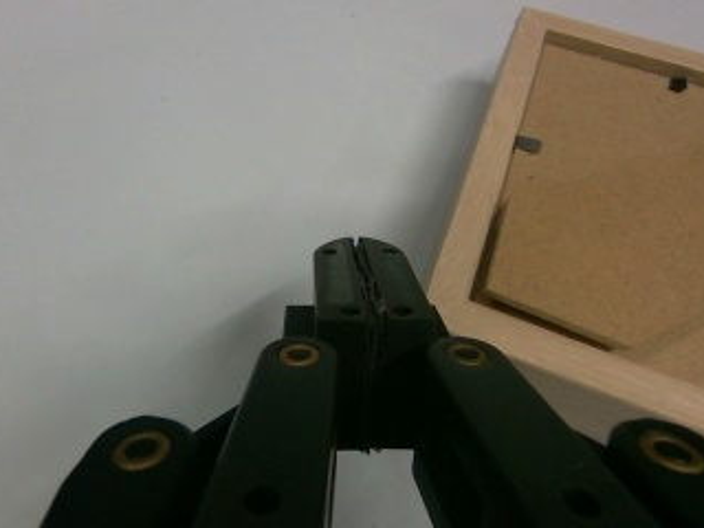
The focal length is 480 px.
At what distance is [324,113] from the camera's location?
0.549 feet

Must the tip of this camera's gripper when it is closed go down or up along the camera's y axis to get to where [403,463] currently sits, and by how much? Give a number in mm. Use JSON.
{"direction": "down", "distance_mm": 40}

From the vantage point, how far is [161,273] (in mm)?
131

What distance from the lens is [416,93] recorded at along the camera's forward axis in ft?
0.58

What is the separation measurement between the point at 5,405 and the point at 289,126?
4.60 inches

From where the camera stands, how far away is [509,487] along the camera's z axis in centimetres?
5.0

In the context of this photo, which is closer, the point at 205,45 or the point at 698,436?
the point at 698,436

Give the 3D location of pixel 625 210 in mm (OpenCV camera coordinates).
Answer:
(64, -13, 118)

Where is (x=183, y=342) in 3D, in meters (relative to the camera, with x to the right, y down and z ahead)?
(-0.044, 0.021, 0.122)

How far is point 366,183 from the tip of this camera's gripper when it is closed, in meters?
0.05

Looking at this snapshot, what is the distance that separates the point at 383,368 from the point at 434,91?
0.431 ft

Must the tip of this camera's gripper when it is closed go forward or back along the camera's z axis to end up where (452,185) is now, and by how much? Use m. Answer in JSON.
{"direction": "forward", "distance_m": 0.044}

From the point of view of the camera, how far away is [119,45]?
0.17 meters

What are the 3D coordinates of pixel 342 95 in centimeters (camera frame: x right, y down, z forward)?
(-0.4, -6.1, 17.2)

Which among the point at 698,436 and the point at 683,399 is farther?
the point at 683,399

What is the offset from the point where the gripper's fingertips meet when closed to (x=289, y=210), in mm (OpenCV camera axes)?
(-20, -23, 33)

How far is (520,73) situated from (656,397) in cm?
9.2

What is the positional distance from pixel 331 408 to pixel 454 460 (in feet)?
0.06

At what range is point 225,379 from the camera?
118 mm

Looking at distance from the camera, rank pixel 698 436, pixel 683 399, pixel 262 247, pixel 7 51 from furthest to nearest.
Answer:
1. pixel 7 51
2. pixel 262 247
3. pixel 683 399
4. pixel 698 436

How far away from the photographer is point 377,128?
6.55 inches

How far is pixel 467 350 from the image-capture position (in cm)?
7.5

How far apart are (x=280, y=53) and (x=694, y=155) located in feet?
0.45

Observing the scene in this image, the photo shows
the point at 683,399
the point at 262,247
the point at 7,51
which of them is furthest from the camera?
the point at 7,51

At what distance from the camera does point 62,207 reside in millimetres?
137

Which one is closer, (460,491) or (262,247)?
(460,491)
